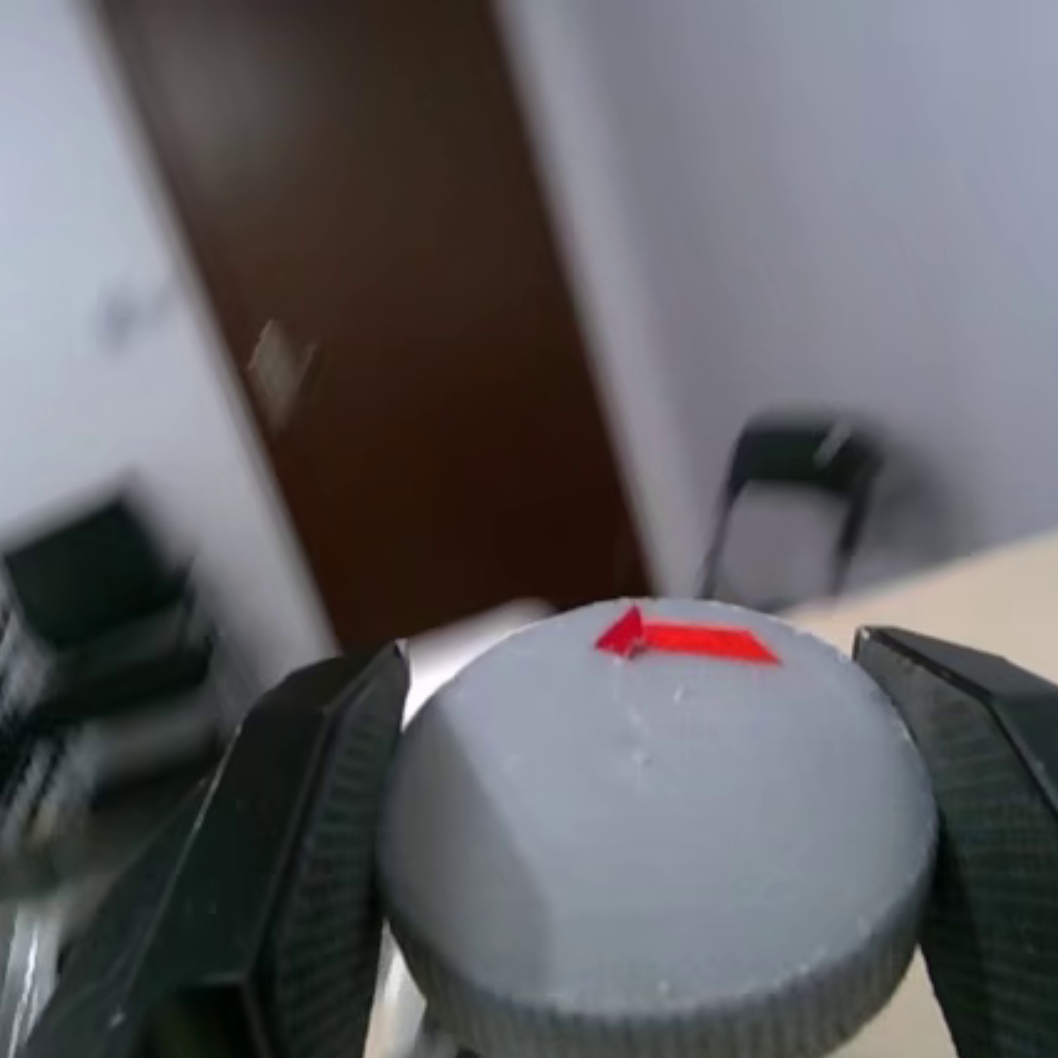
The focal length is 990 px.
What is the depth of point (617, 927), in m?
0.074
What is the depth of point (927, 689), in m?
0.087
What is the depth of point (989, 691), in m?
0.078
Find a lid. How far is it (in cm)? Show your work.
Position in the image: (656, 833)
Opposite edges: (378, 850), (932, 850)
Size in pixels = 932 - 378 = 554 px
Actual size ≈ 4.5 cm
Distance = focal length × actual size / size in pixels = 990 × 4.5 / 554 = 8.0 cm
